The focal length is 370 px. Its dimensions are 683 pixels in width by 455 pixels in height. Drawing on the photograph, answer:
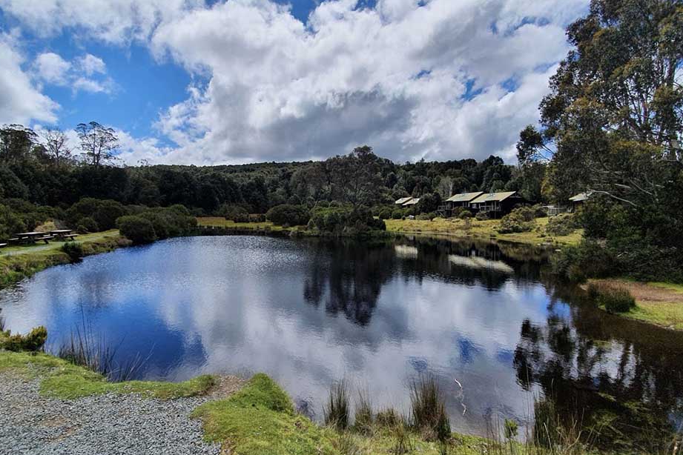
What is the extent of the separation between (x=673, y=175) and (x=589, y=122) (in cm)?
515

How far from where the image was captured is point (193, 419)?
6618mm

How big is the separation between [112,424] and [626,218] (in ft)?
91.5

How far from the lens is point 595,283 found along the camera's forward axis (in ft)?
68.6

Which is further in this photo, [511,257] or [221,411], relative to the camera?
[511,257]

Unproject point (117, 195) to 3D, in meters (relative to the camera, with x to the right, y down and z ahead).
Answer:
(-41.93, -6.05, 67.75)

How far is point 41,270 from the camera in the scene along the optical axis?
24262 millimetres

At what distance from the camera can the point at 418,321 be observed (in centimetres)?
1661

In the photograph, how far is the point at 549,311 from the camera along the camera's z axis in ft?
59.6

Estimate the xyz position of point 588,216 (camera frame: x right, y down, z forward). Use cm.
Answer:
(1759, -83, 2645)

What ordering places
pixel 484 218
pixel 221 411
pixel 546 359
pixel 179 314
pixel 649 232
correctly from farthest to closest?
pixel 484 218, pixel 649 232, pixel 179 314, pixel 546 359, pixel 221 411

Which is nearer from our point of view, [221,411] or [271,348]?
[221,411]

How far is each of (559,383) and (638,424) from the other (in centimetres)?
221

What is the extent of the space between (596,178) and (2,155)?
275 ft

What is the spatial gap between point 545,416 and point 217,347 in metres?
10.0

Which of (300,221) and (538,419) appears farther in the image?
(300,221)

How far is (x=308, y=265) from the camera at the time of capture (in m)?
31.4

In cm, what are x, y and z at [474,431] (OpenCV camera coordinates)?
(295, 452, 823)

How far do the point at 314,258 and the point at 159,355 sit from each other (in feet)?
79.1

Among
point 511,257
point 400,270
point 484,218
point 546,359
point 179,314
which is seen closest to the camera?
point 546,359

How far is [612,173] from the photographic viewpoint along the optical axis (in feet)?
67.8

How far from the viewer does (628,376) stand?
1091cm

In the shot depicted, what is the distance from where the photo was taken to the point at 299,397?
962 centimetres
